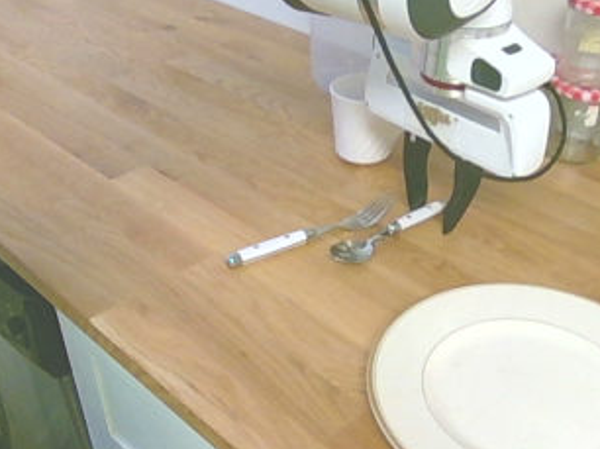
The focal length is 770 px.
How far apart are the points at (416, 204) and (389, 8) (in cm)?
27.9
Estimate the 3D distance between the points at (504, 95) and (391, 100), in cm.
15.2
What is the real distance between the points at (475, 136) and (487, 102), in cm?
4.3
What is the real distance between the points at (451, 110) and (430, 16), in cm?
15.9
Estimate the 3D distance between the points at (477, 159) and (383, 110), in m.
0.122
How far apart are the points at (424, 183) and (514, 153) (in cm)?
14.9
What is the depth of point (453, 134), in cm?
71.2
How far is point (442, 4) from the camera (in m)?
0.548
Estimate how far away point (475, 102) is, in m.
0.677
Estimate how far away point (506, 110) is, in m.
0.646
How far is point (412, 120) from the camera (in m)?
0.746
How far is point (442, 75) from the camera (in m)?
0.665
